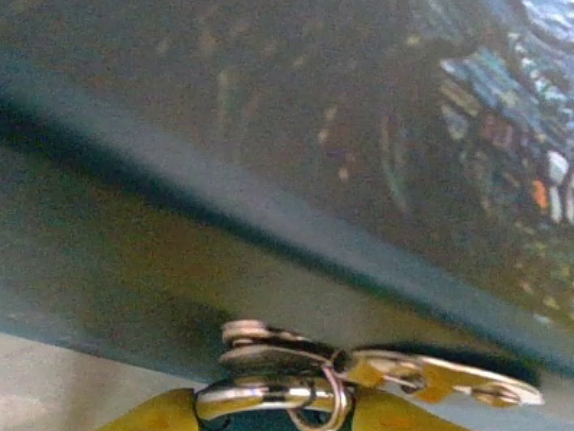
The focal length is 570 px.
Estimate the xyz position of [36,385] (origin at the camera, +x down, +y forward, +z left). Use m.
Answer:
(0.027, 0.089, 0.040)

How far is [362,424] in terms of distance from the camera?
0.079m

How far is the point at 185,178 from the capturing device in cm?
3.0

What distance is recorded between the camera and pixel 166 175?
0.097ft

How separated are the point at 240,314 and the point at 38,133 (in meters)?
0.024

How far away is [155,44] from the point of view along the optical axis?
0.101 ft

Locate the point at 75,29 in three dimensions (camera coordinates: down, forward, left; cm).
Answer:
(-0.9, 2.8, 1.1)

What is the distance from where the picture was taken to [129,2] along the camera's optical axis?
0.100ft

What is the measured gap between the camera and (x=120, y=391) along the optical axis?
0.097 metres

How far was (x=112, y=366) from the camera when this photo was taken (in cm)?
9.7

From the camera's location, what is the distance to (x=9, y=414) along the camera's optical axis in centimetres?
8.5
